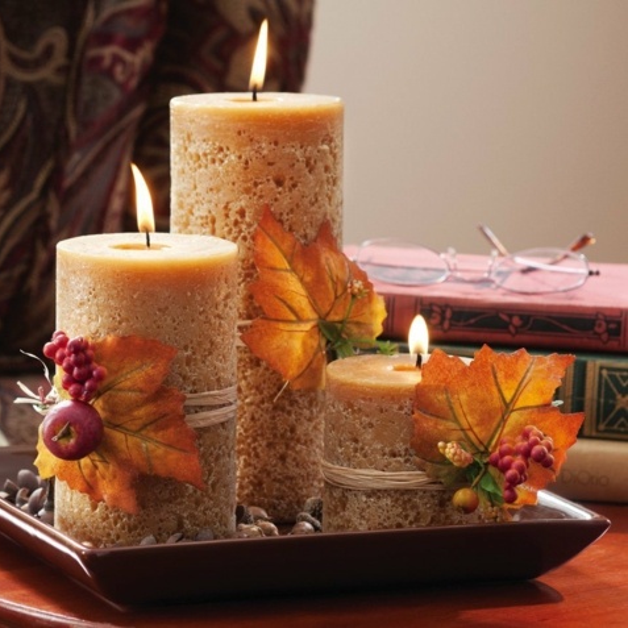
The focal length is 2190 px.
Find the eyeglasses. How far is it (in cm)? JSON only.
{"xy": [495, 273], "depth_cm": 114.7}
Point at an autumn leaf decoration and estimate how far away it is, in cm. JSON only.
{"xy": [308, 304], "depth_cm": 93.8}
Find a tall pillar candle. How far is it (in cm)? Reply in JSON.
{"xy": [231, 208], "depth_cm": 93.2}
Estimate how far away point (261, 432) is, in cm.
95.5
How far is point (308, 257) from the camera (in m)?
0.93
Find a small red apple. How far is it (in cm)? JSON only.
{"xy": [73, 429], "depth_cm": 85.2}
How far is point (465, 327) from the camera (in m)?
1.08
